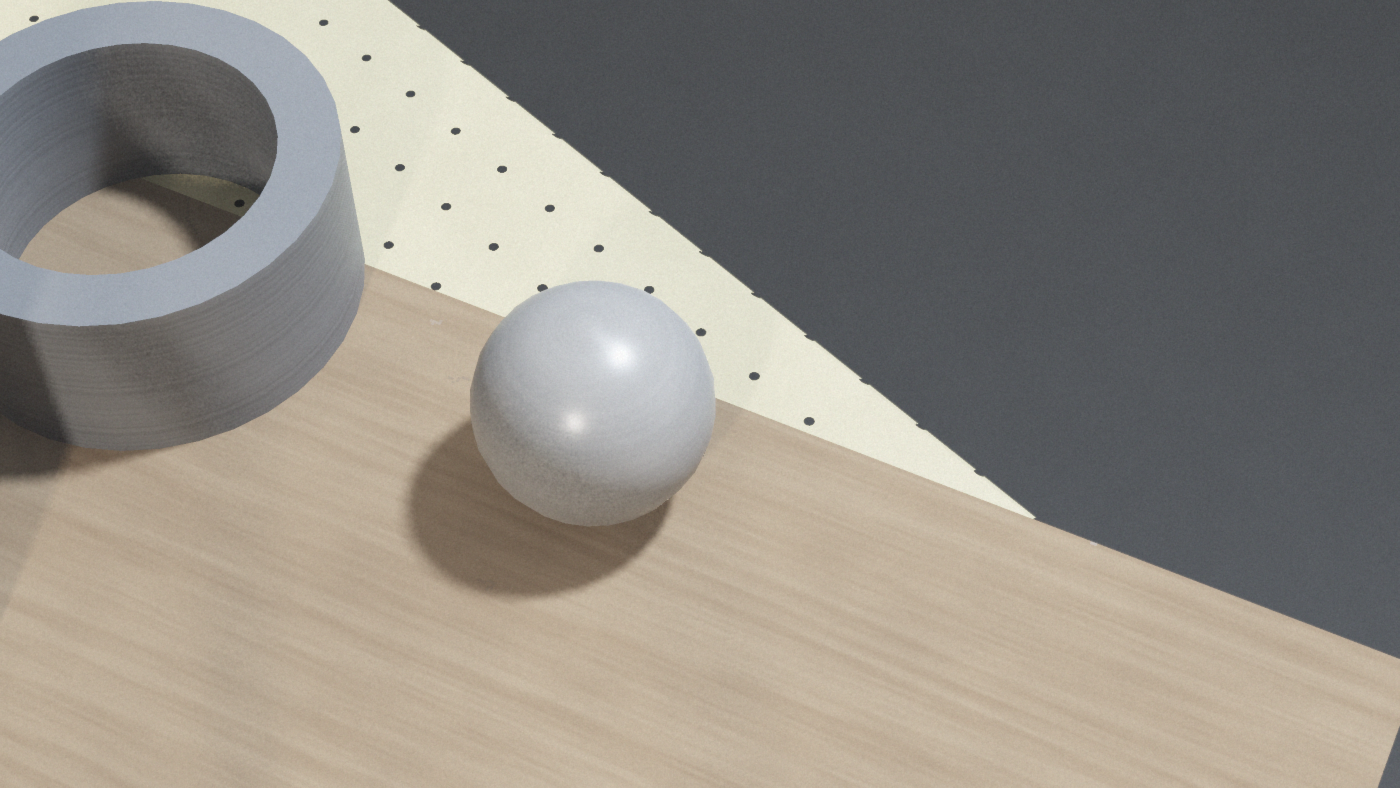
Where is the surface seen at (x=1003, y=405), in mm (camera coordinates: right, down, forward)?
(217, 8, 1718)

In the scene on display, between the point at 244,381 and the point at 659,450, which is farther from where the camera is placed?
the point at 244,381

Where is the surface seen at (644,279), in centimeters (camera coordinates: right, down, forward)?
(-1.4, -2.9, 61.6)

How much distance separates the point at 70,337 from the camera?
1.805ft

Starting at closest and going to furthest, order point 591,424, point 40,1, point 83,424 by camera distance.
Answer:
point 591,424 → point 83,424 → point 40,1

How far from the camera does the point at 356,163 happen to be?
0.642 metres

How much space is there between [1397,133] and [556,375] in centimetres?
147.7

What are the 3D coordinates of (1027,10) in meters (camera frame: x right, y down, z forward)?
(0.267, -0.313, 1.963)

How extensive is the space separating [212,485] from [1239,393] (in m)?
1.250

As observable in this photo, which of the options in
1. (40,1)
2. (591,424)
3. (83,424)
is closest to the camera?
(591,424)

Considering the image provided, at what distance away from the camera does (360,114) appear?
0.653m

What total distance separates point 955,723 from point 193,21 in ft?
0.849

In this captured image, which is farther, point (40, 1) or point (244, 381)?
point (40, 1)

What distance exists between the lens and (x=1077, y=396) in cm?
172.2

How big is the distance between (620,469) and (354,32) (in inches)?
7.82

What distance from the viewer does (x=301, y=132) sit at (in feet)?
1.911

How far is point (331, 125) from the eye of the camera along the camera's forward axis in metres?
0.584

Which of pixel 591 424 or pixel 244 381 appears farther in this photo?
pixel 244 381

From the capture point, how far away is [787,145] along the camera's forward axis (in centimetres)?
187.5

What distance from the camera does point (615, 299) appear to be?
541 mm

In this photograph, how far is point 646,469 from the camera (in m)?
0.536

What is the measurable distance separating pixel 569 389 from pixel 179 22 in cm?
15.9

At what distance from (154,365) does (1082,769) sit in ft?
0.759
